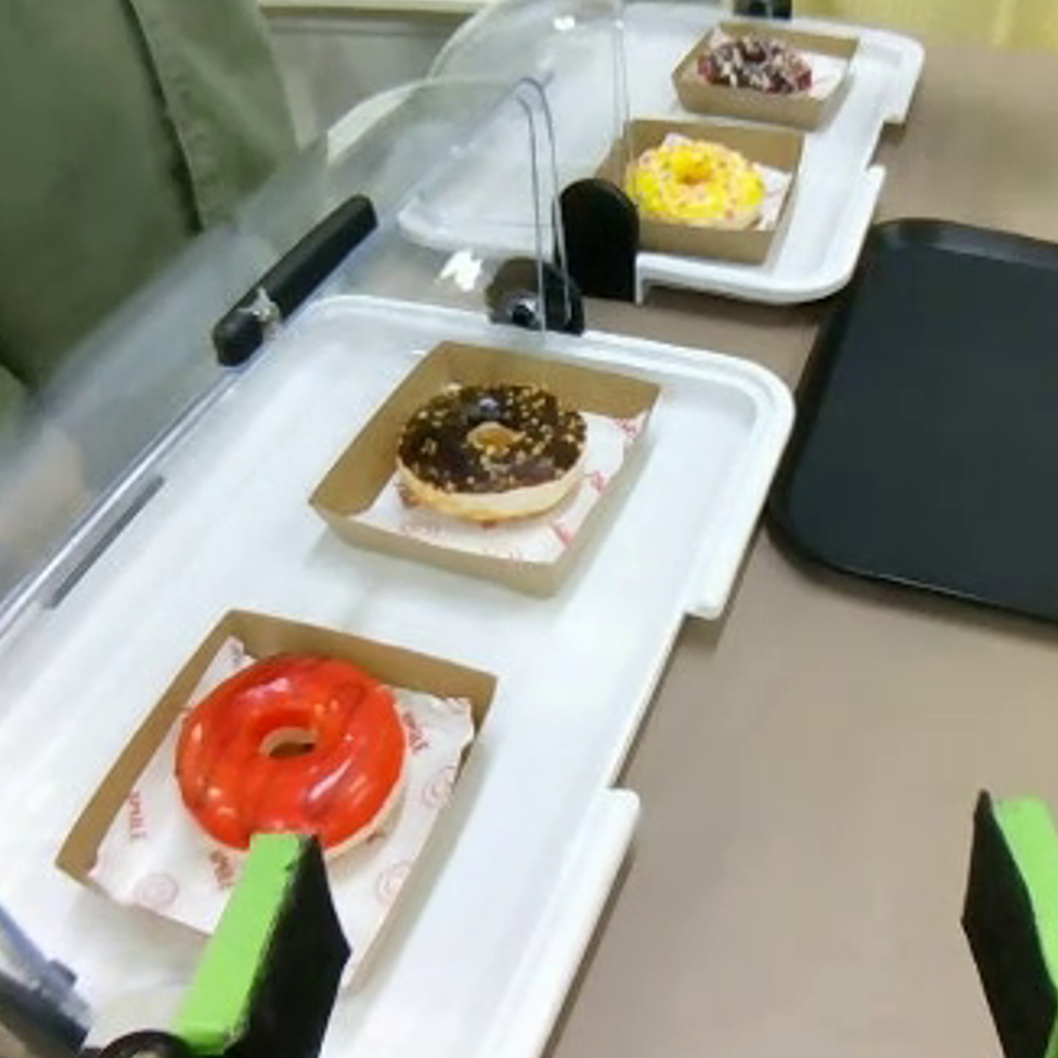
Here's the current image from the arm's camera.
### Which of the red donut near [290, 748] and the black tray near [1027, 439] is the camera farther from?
black tray

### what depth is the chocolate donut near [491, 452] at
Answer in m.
0.573

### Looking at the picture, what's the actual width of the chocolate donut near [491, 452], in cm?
9.1

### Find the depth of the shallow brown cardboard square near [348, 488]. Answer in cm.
56.9

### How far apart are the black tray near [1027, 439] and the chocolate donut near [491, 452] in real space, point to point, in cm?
28.9

